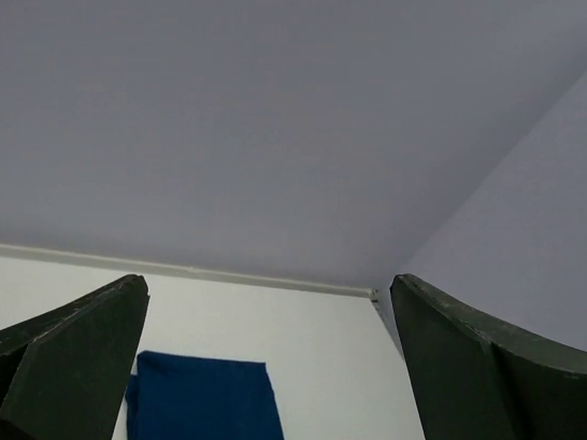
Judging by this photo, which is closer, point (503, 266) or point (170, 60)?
point (170, 60)

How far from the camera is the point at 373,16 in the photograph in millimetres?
613

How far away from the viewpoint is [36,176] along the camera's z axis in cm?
62.5

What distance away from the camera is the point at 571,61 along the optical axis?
793 mm

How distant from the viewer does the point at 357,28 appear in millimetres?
619

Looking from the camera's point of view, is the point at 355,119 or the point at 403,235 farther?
the point at 403,235

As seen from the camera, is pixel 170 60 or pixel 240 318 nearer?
pixel 170 60

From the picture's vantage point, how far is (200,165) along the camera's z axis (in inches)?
27.71

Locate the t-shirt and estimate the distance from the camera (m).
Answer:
(206, 424), 0.617 m

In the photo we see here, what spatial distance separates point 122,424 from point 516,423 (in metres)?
0.615

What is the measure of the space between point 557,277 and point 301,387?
536mm

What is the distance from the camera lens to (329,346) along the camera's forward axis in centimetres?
89.0

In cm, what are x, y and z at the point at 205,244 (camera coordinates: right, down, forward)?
(-17.6, 5.0, 84.2)

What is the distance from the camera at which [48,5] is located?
482mm

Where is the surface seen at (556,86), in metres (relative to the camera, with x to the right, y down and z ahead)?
(0.509, -0.258, 0.827)

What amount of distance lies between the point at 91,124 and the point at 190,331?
1.241ft

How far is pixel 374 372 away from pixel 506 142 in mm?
567

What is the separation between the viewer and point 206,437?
601 millimetres
